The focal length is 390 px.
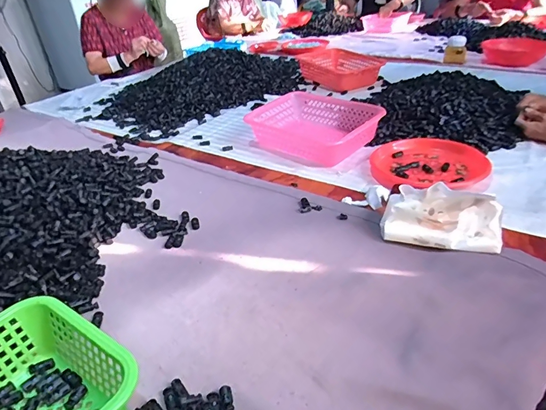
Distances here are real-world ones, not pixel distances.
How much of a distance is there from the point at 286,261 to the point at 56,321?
1.067 ft

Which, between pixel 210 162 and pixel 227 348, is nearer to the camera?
pixel 227 348

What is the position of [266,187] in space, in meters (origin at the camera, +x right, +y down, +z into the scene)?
(-0.014, -0.039, 0.836)

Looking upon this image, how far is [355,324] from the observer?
1.620 feet

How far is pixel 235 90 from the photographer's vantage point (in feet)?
4.824

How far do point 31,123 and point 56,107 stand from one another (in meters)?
0.173

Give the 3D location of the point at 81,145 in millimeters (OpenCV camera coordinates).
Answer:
(-605, -188, 1220)

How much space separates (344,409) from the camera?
411 millimetres

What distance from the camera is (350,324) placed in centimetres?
49.6

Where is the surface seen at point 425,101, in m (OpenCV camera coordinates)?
(0.420, -0.284, 1.063)

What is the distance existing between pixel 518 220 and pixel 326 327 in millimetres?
425

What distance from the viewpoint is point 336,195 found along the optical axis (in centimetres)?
78.5

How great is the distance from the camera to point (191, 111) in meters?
1.353

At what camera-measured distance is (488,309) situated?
0.493 m

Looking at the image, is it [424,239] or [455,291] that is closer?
[455,291]

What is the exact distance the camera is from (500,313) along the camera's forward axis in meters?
0.490

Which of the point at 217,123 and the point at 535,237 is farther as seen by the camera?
the point at 217,123

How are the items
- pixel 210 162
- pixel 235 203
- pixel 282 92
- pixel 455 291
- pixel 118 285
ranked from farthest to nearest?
1. pixel 282 92
2. pixel 210 162
3. pixel 235 203
4. pixel 118 285
5. pixel 455 291

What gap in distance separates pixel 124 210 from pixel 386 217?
506 millimetres

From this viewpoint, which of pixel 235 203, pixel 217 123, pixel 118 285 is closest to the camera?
pixel 118 285

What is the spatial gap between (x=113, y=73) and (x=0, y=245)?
1.788 meters

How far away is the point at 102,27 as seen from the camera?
2089mm

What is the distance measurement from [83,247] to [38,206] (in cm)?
12.7
